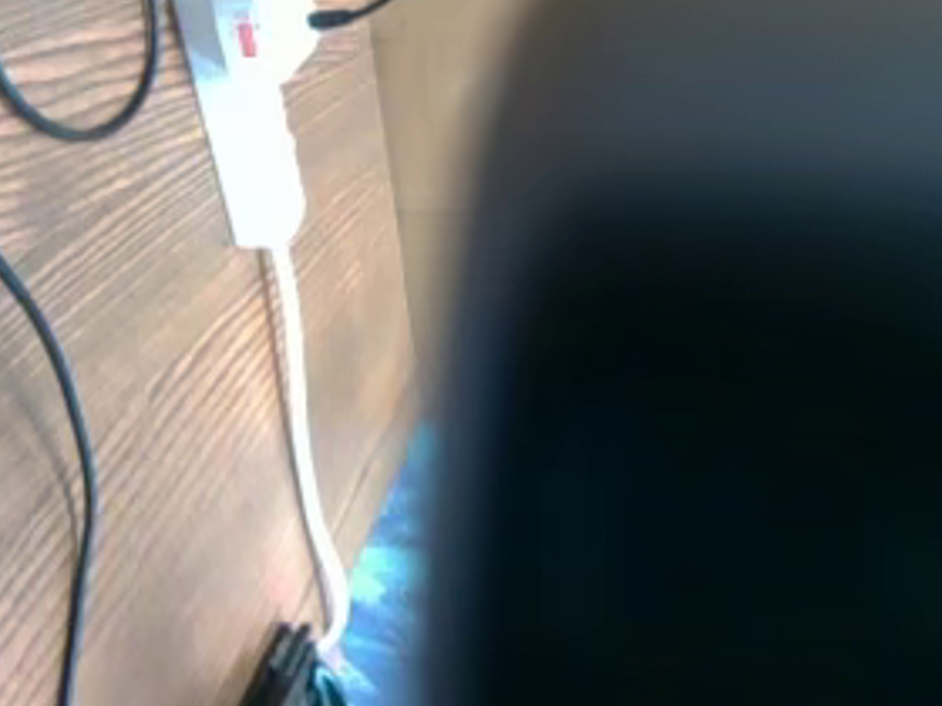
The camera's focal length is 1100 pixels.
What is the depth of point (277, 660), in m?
0.650
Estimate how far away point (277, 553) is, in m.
0.675
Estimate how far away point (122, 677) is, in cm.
49.0
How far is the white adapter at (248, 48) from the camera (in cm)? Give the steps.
Physical size ~ 6.6 cm
Endpoints: (189, 63), (313, 33)
Size in the image = sqrt((313 - 189)**2 + (63 - 33)**2) = 128 px
Depth = focal length * physical size / size in the image = 1100 * 6.6 / 128 = 56.7 cm
